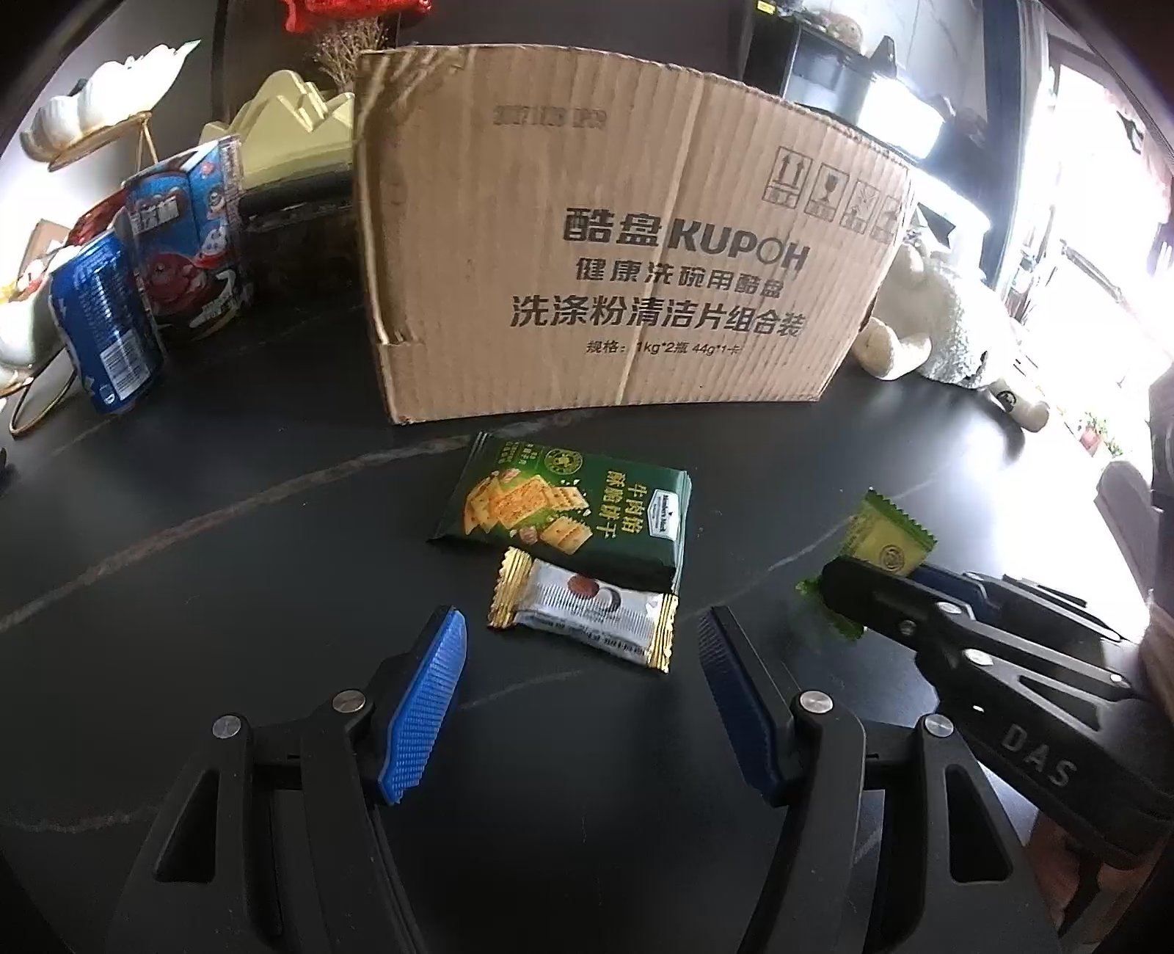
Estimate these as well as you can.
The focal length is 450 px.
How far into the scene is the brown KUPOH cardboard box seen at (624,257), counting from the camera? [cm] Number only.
14.3
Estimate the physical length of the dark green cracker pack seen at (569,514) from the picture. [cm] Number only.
8.4
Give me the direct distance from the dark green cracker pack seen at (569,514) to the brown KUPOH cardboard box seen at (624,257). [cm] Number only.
9.3
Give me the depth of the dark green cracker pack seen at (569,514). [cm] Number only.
15.2
